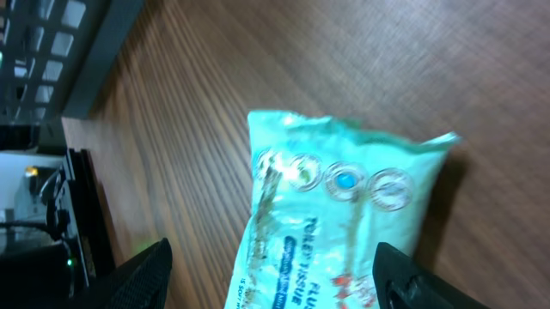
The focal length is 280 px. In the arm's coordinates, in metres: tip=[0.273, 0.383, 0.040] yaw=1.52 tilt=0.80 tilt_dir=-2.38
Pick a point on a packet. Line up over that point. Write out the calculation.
Packet: pixel (344, 215)
Going straight down, the gripper lands at: (300, 245)
Gap right in the image ≈ 0.017 m
Gap up in the image ≈ 0.014 m
Image right, in the arm's axes = (cos(yaw), sin(yaw)) = (cos(1.52), sin(1.52)) = (0.051, 0.999)
Image up, in the arm's axes = (-sin(yaw), cos(yaw)) = (-0.999, 0.051)
Move = gap right · image right + gap up · image up = 0.017 · (0.051, 0.999) + 0.014 · (-0.999, 0.051) = (-0.013, 0.018) m
Goal = tip + move = (0.273, 0.383) + (-0.013, 0.018) = (0.260, 0.401) m
Length of the move = √((-0.013)² + 0.018²) = 0.022 m
Lined up before moving (within 0.02 m)? 0.022 ≥ 0.02, so no
